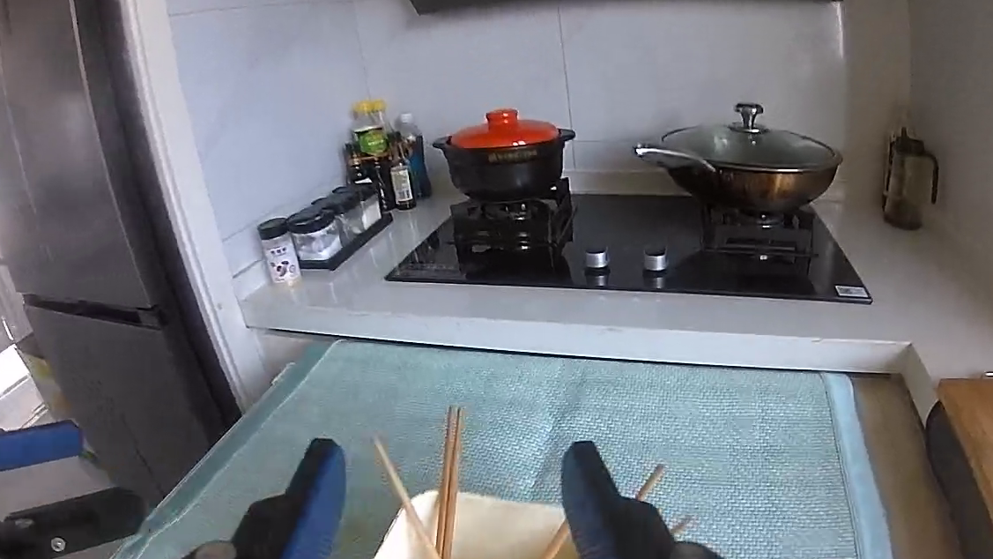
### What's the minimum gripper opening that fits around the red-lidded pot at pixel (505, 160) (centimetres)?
21.7 centimetres.

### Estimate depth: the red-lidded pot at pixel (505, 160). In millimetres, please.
864 millimetres.

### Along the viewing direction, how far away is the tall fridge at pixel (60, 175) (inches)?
34.7 inches.

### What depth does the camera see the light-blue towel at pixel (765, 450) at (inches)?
19.6 inches.

